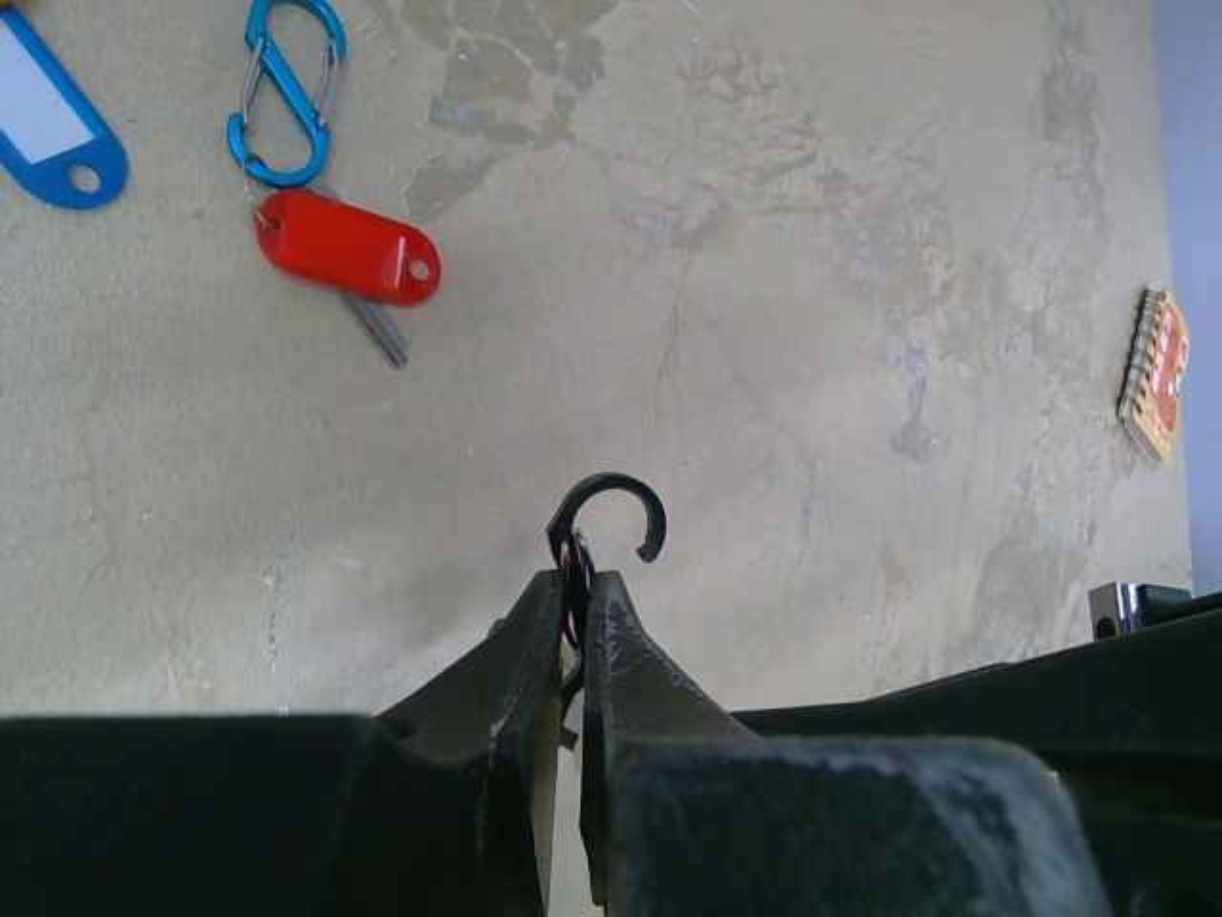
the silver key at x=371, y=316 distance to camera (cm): 20.0
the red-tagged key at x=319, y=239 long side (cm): 4.8
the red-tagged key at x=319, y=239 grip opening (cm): 2.1
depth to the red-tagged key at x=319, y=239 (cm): 18.7
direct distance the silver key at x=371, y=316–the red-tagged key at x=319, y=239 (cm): 2.3
